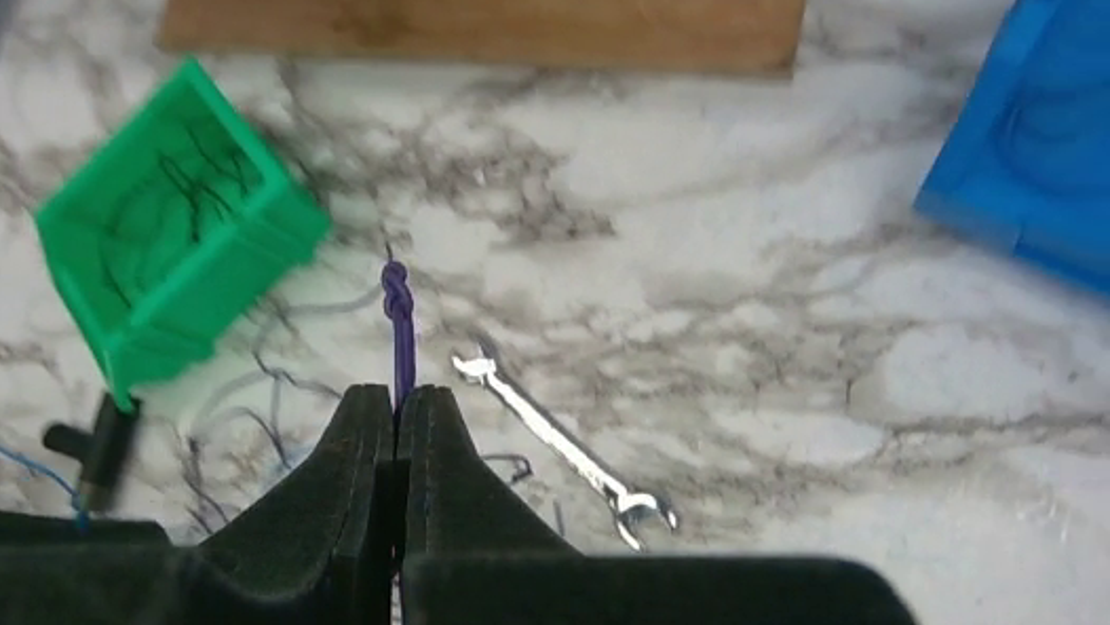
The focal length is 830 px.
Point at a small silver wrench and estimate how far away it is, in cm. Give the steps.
Pixel: (629, 503)
Edges: (479, 355), (640, 516)
Span in pixels = sqrt((640 - 479)^2 + (516 - 355)^2) = 228 px
Physical span ≈ 11.9 cm
Depth = focal length * physical span / span in pixels = 830 * 11.9 / 228 = 43.3 cm
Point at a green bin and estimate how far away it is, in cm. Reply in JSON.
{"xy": [184, 218], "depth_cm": 56.2}
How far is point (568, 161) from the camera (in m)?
0.47
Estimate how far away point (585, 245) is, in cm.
45.7
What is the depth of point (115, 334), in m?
0.46
